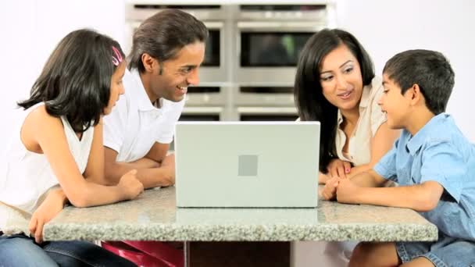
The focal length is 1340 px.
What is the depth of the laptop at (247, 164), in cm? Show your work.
Edges: (174, 161), (319, 161)
Physical span ≈ 36.5 cm
Span in the image = 319 - 174 = 145 px
Distance from the camera = focal length × physical span / span in the image = 1340 × 36.5 / 145 = 337.3 cm
